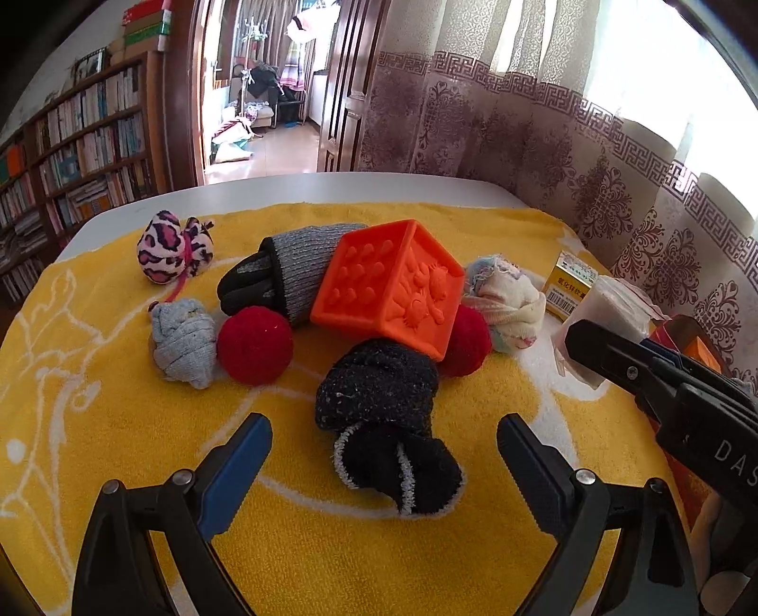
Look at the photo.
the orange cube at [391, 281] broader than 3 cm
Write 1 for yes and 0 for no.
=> 1
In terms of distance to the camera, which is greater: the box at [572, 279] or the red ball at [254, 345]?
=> The box.
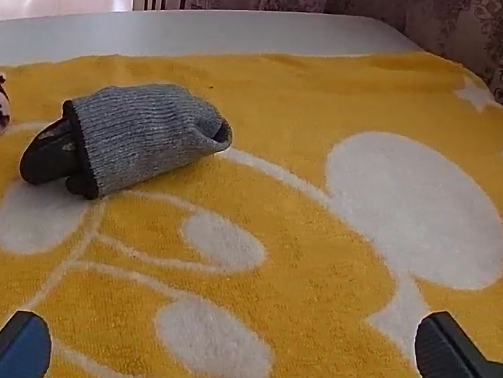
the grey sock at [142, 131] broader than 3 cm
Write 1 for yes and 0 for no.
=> 1
